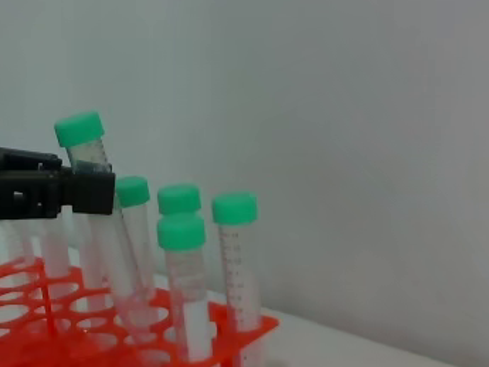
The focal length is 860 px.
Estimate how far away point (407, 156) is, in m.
0.472
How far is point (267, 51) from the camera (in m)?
0.521
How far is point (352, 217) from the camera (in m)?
0.511
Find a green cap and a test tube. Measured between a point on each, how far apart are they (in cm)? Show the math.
Green cap: pixel (235, 207), depth ≈ 39.4 cm
Test tube: pixel (182, 233), depth ≈ 37.1 cm
Difference across the image ≈ 2.8 cm
Depth difference = 39.4 − 37.1 = 2.3 cm
Distance = √(difference across the image² + depth difference²) = √(2.8² + 2.3²) = 3.6 cm
